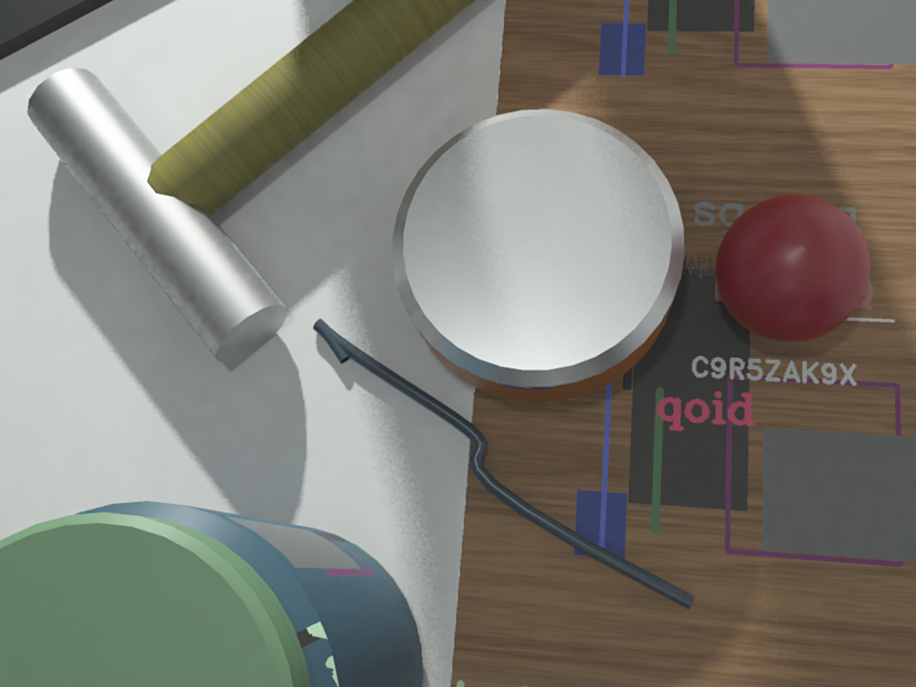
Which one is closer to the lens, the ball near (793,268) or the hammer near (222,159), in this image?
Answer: The ball.
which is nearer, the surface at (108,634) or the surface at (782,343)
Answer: The surface at (108,634).
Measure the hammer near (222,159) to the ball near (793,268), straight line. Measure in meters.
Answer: 0.176 metres.
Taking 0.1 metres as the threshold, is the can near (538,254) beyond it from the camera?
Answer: Yes.
